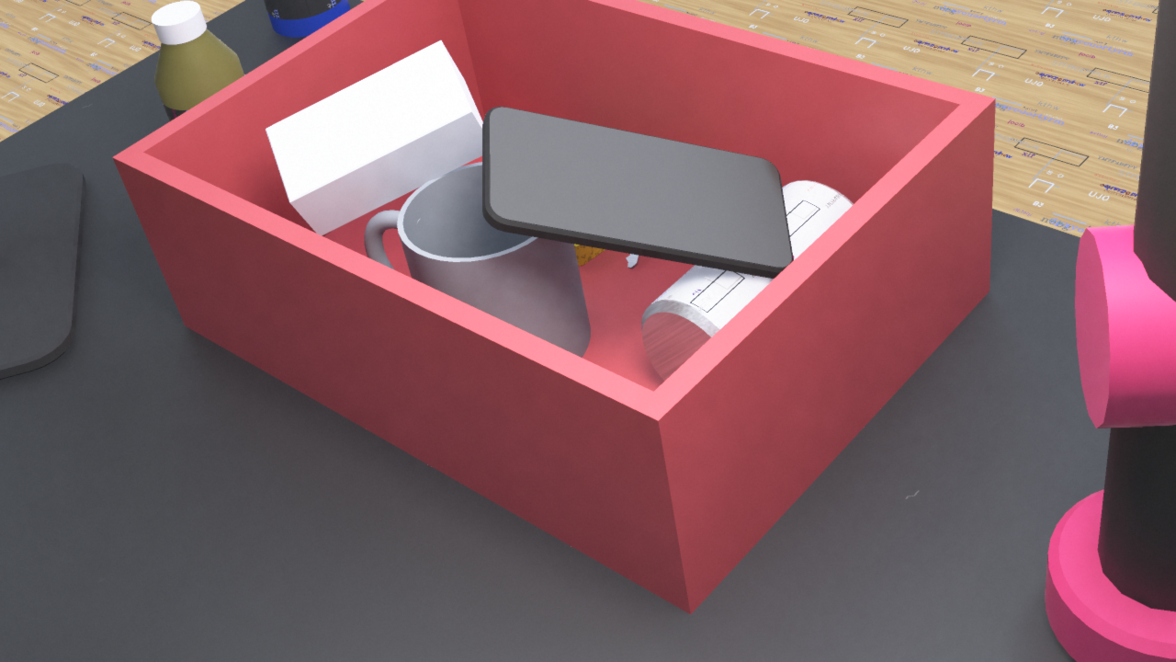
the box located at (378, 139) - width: 6.3 cm
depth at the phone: 70.9 cm
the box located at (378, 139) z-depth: 75.1 cm
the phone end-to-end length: 15.6 cm
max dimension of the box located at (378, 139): 10.6 cm
